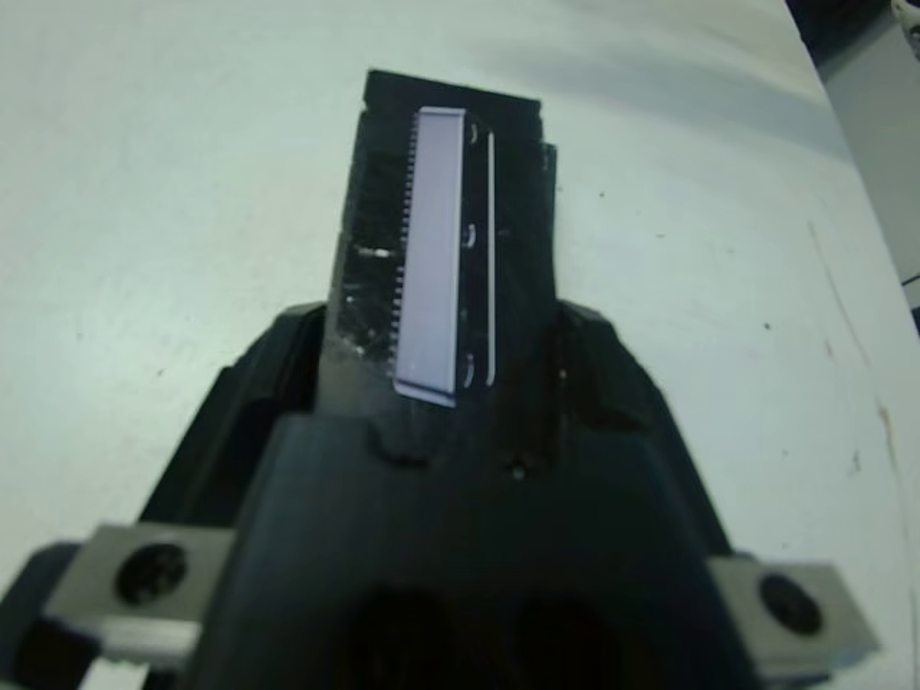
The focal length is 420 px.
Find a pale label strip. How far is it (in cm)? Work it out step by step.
Location: (436, 252)
Endpoints: (405, 255), (458, 257)
Size in the image = √((458 − 405)² + (257 − 255)²) = 53 px
Real size ≈ 1.4 cm
Distance from the camera = focal length × real size ÷ size in the image = 420 × 1.4 ÷ 53 = 11.1 cm
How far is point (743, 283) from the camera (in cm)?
18.9
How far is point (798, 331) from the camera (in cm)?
18.3
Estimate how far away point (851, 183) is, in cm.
24.4
